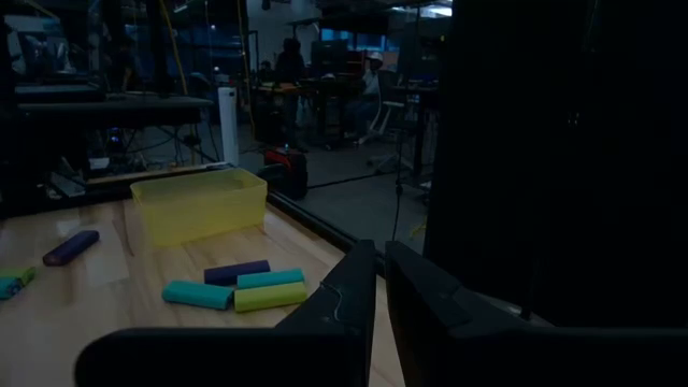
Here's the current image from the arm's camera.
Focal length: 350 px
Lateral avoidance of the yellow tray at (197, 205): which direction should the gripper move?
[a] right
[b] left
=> a
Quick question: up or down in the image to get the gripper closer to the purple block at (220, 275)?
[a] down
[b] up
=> a
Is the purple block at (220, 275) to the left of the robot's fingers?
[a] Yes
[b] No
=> a
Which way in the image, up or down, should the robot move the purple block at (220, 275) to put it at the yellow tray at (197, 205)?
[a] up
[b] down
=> a
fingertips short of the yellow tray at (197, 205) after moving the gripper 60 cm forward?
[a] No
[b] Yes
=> a
